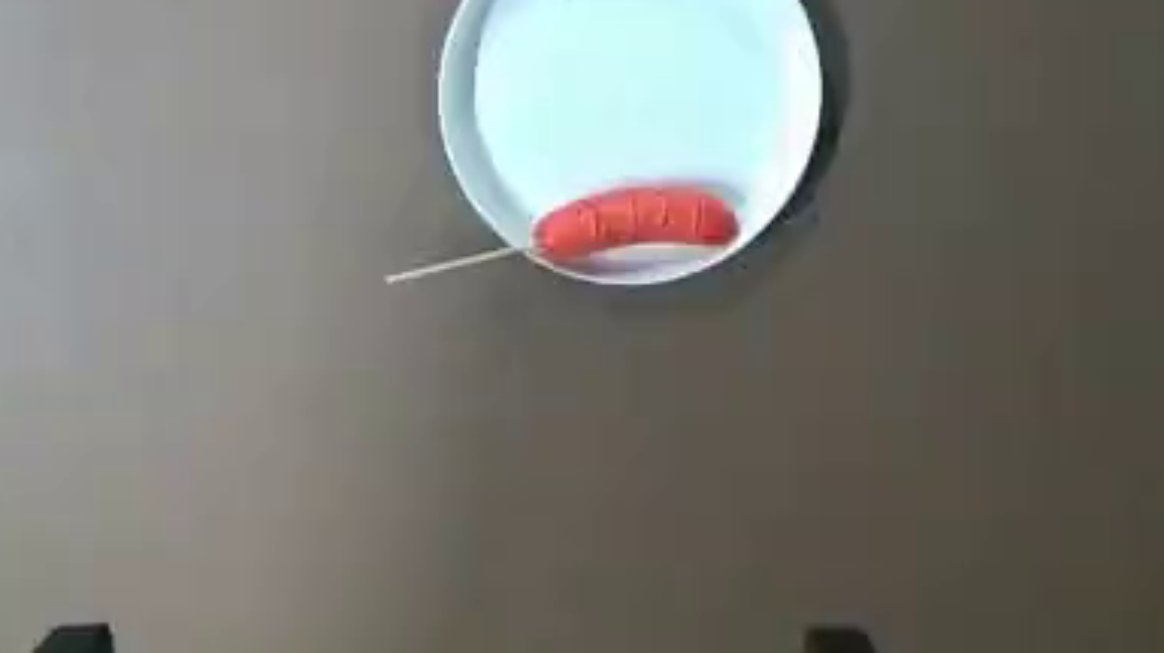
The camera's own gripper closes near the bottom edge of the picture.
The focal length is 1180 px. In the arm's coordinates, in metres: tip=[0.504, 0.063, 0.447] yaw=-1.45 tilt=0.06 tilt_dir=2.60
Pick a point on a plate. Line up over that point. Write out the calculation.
Plate: pixel (633, 43)
Spot straight below the gripper: (551, 195)
Offset right in the image ≈ 0.040 m
Offset up in the image ≈ 0.075 m
Image right, in the arm's axes = (cos(yaw), sin(yaw)) = (cos(-1.45), sin(-1.45)) = (0.121, -0.993)
Image up, in the arm's axes = (-sin(yaw), cos(yaw)) = (0.993, 0.121)
Move = offset right × image right + offset up × image up = 0.040 × (0.121, -0.993) + 0.075 × (0.993, 0.121) = (0.079, -0.031) m
Target = tip + move = (0.504, 0.063) + (0.079, -0.031) = (0.583, 0.032) m
Distance to move = √(0.079² + (-0.031)²) = 0.085 m
Lined up already (within 0.02 m)? 0.085 ≥ 0.02, so no
